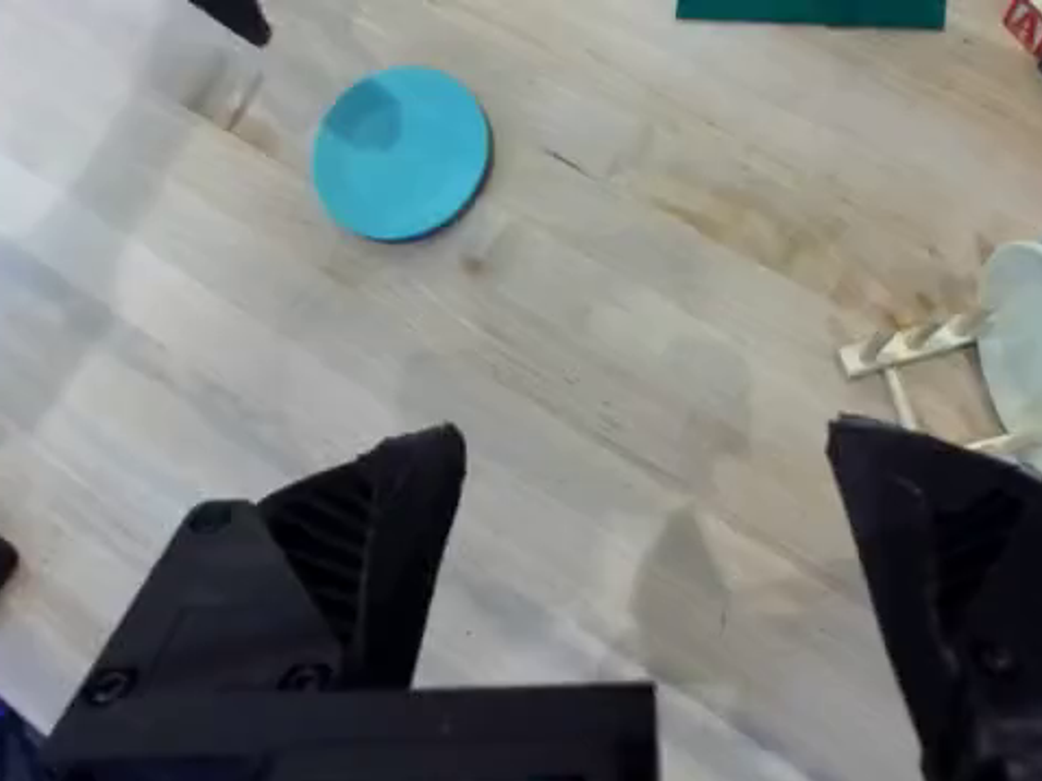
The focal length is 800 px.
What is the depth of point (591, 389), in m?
0.458
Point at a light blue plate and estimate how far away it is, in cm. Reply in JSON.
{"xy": [402, 151], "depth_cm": 49.8}
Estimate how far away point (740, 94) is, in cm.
47.9
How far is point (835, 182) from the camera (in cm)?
46.1
